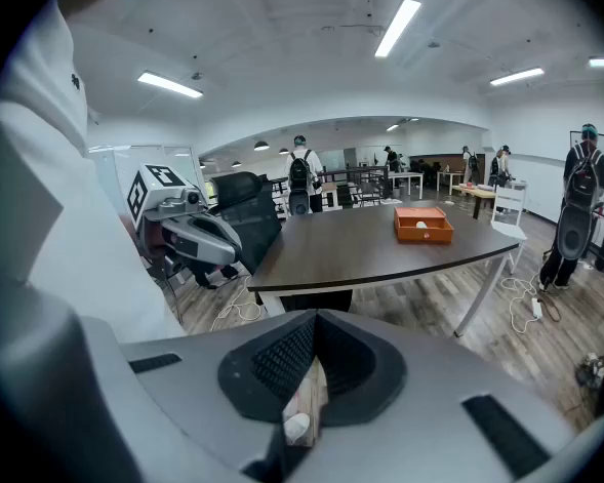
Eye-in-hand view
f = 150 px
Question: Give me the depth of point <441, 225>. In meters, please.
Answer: I'd estimate 0.610 meters.

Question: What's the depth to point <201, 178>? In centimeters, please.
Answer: 391.5 centimeters from the camera.

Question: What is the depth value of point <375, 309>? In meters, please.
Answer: Around 1.189 meters.

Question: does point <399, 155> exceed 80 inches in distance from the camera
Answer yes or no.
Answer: Yes

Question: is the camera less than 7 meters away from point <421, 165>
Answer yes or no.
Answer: Yes

